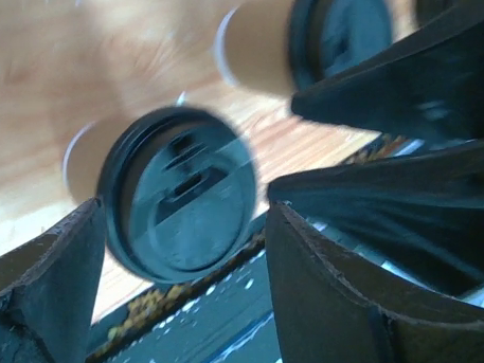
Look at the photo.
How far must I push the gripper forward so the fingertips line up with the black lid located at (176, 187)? ~0.040 metres
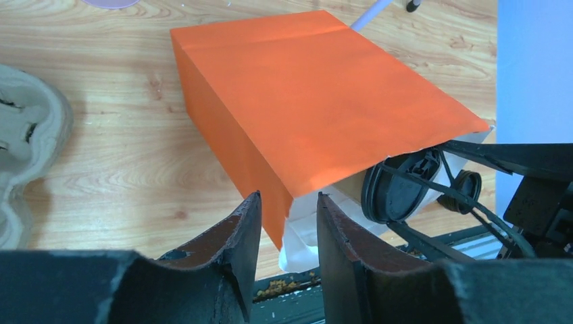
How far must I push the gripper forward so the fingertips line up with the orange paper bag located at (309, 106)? ~0.102 metres
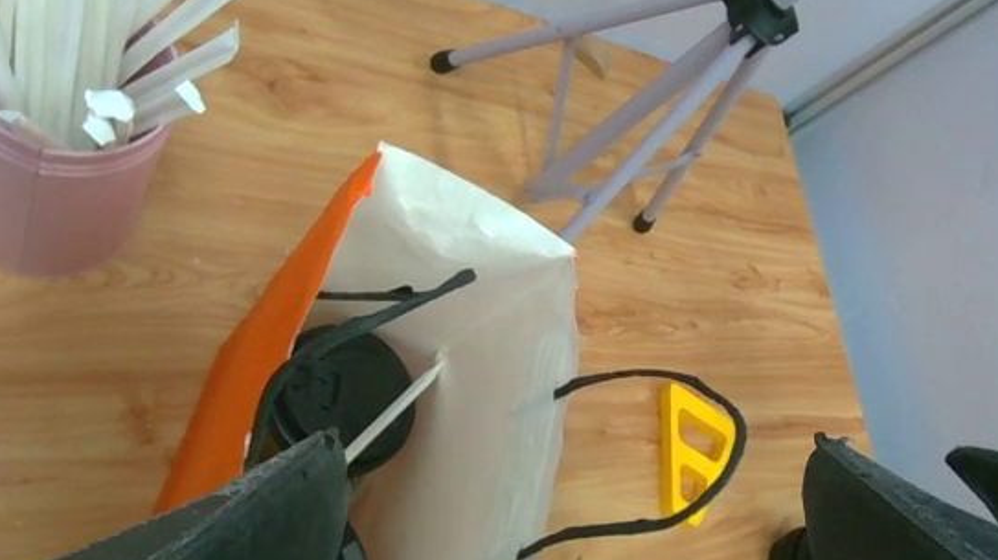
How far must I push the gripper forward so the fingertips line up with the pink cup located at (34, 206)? ~0.229 metres
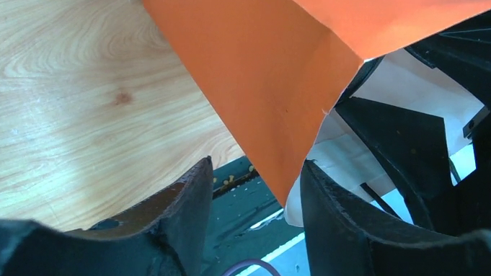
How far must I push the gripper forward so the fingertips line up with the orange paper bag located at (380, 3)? ~0.014 metres
